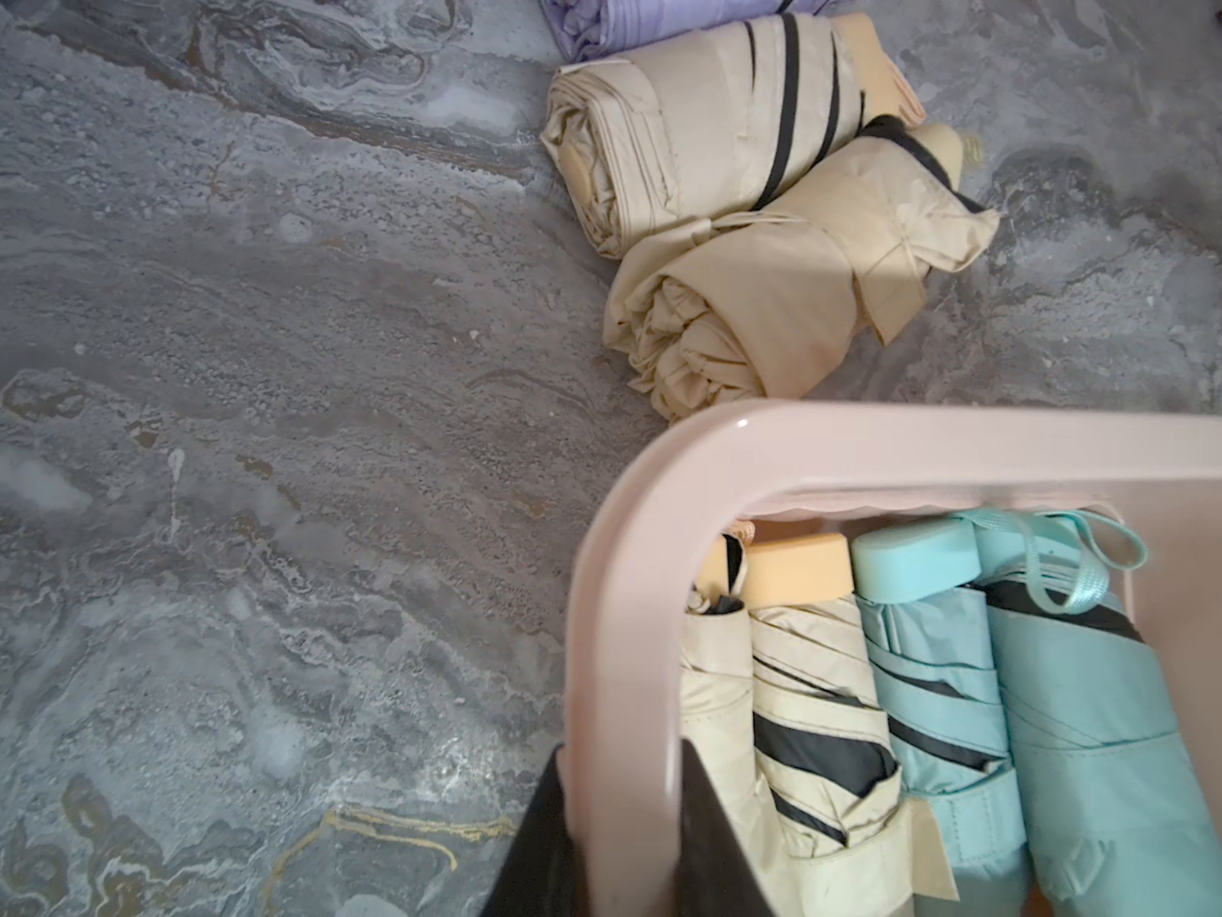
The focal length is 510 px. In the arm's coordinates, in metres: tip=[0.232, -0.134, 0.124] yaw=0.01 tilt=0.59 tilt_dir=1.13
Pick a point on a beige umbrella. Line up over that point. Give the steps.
Beige umbrella: pixel (689, 125)
Spot straight below the gripper: (543, 623)
Offset right in the picture ≈ 0.045 m
Offset up in the picture ≈ 0.168 m
Picture right, in the arm's axes = (cos(yaw), sin(yaw)) = (cos(0.01), sin(0.01)) = (1.000, 0.010)
Picture up, in the arm's axes = (-sin(yaw), cos(yaw)) = (-0.010, 1.000)
Move = offset right × picture right + offset up × picture up = 0.045 × (1.000, 0.010) + 0.168 × (-0.010, 1.000) = (0.043, 0.168) m
Goal = tip + move = (0.232, -0.134) + (0.043, 0.168) = (0.275, 0.034) m
Distance to move = √(0.043² + 0.168²) = 0.173 m
Already lined up (within 0.02 m)? 0.173 ≥ 0.02, so no
